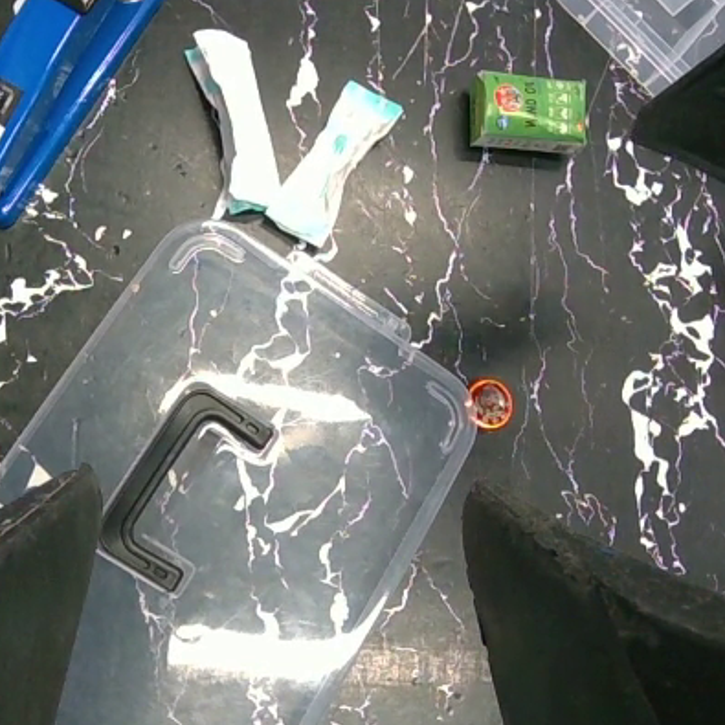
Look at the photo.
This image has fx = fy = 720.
With the gripper as reference, the blue stapler at pixel [89, 11] sits to the left.
Aligning the TCP with the dark handle at pixel [202, 406] requires a shift to the left.
The Euclidean distance from the gripper fingertips to the white packet at pixel [305, 206] is 9 inches.
The distance from the camera to the dark handle at pixel [202, 406] is 12 inches.
The blue stapler at pixel [89, 11] lies ahead of the gripper tips, along the gripper axis, by 9 inches.
